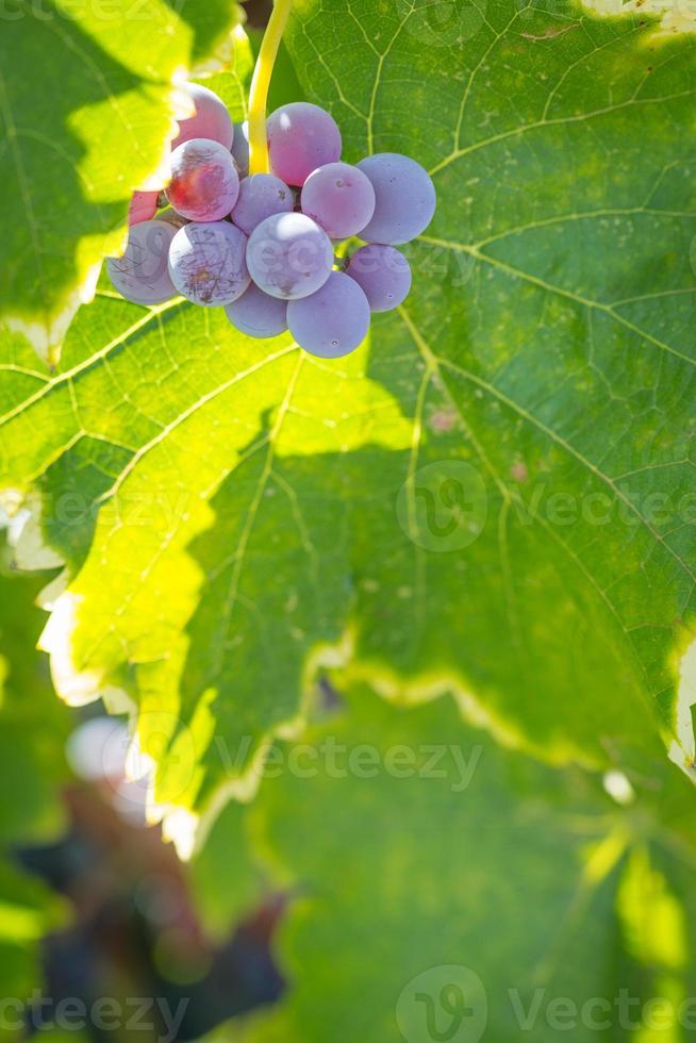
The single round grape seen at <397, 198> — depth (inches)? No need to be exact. 10 inches.
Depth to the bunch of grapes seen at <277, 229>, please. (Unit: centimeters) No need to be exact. 23 centimeters.
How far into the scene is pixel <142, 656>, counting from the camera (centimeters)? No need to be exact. 32 centimeters.
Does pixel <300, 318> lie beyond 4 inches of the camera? Yes.
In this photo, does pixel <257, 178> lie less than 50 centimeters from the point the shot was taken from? Yes.
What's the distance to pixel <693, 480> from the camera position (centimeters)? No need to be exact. 29 centimeters.
